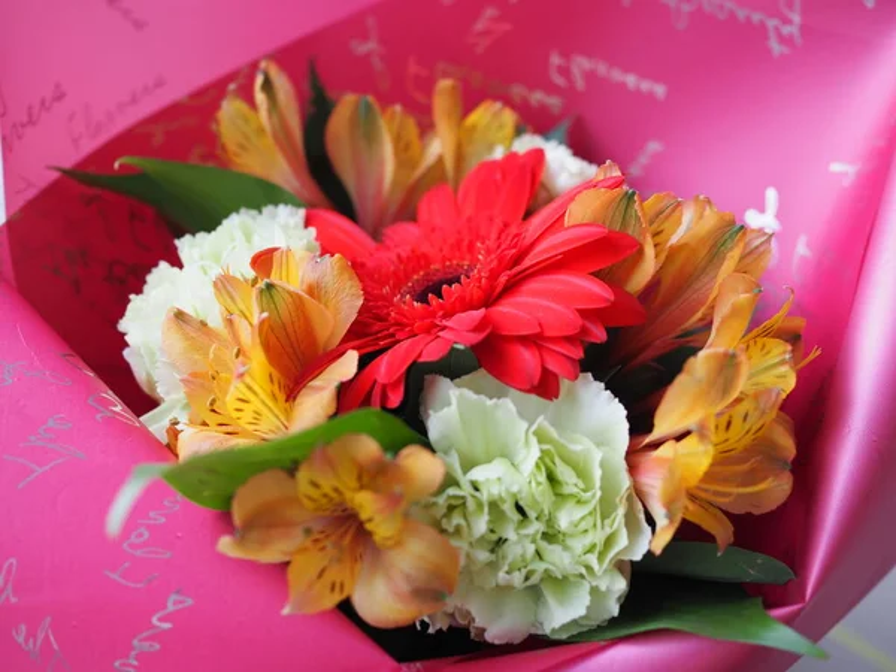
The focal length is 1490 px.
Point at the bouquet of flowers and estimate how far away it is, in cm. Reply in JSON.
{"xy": [462, 372], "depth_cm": 44.4}
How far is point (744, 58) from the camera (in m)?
0.545
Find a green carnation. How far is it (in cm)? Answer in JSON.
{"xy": [533, 505], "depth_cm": 41.6}
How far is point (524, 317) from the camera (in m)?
0.421
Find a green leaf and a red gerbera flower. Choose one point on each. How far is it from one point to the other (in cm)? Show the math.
Green leaf: at (253, 460), depth ≈ 39.5 cm
Red gerbera flower: at (483, 284), depth ≈ 44.8 cm
Offset in the image plane ≈ 7.9 cm
Depth offset = 44.8 − 39.5 = 5.3 cm
Straight-line distance = √(offset in the image plane² + depth offset²) = √(7.9² + 5.3²) = 9.5 cm
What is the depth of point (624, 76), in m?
0.588
